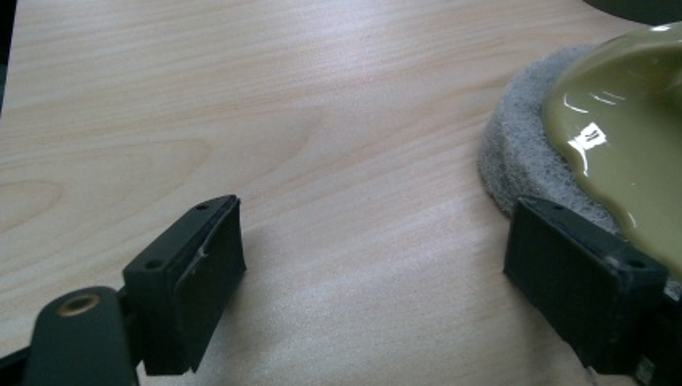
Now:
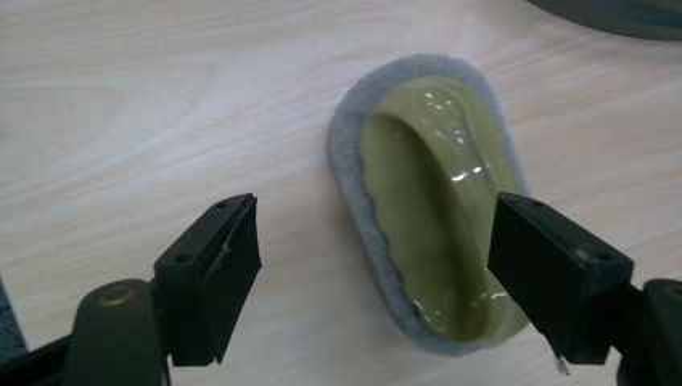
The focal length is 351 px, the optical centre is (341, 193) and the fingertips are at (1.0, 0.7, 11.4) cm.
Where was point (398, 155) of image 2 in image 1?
[630, 128]
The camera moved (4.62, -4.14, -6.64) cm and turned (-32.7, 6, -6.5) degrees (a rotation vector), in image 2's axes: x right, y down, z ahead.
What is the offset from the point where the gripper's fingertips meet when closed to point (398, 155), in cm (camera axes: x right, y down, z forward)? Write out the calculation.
In image 1: (630, 128)
Lens distortion: small
With the camera's turn undone = (630, 128) rotated by (32.7, -6, 6.5) degrees = (662, -70)
Parallax in x = 662 - 398 = 264 px
Pixels from centre = 662 - 341 = 321 px
Depth = (focal length * move right - pixels from centre * move ahead) / parallax = (351 * 4.62 - 321 * (-6.64)) / 264 = (1621.62 - (-2131.44)) / 264 = 3753.06 / 264 = 14.2 cm
Right of the camera = (x - centre x) * depth / focal length = (398 - 341) * 14.2 / 351 = 2.3 cm
Down from the camera = (y - centre y) * depth / focal length = (155 - 193) * 14.2 / 351 = -1.5 cm
From the fingertips = (right, down, depth) - fingertips = (2.3, -1.5, 14.2) - (1.0, 0.7, 11.4) = (1.3, -2.2, 2.8) cm
If I closed now, would that point be between the fingertips? no
